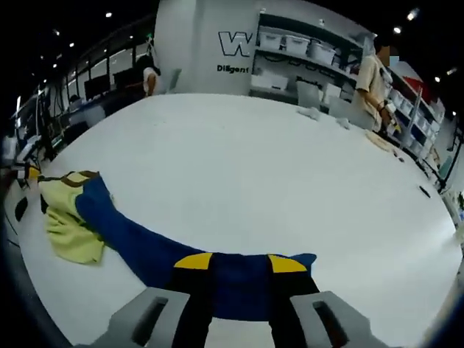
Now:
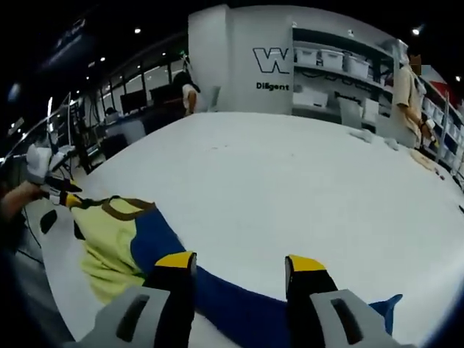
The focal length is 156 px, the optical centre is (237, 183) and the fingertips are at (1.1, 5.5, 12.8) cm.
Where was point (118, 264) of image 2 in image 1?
[69, 219]
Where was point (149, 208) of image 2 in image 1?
[94, 176]
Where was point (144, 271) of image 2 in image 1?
[86, 221]
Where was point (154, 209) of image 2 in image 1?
[98, 177]
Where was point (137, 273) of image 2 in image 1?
[82, 223]
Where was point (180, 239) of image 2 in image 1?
[112, 198]
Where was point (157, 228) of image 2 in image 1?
[98, 190]
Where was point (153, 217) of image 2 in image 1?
[96, 183]
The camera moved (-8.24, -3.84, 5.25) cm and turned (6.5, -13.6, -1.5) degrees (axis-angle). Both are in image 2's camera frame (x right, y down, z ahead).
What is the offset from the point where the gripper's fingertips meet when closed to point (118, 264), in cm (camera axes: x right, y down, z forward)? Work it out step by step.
Same point in image 1: (69, 219)
Lens distortion: too large to triangulate
Depth ≈ 13.9 cm
Right of the camera ≈ -15.5 cm
Down from the camera ≈ 10.5 cm
From the fingertips = (right, down, depth) - fingertips = (-15.5, 10.5, 13.9) - (1.1, 5.5, 12.8) = (-16.6, 5.0, 1.1) cm
Would the fingertips close on that exact spot? no
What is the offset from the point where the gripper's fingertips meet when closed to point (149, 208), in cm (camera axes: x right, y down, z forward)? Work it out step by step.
Same point in image 1: (94, 176)
Lens distortion: too large to triangulate
Depth ≈ 24.2 cm
Right of the camera ≈ -15.5 cm
Down from the camera ≈ 4.3 cm
From the fingertips = (right, down, depth) - fingertips = (-15.5, 4.3, 24.2) - (1.1, 5.5, 12.8) = (-16.6, -1.2, 11.4) cm
Would the fingertips close on that exact spot? no
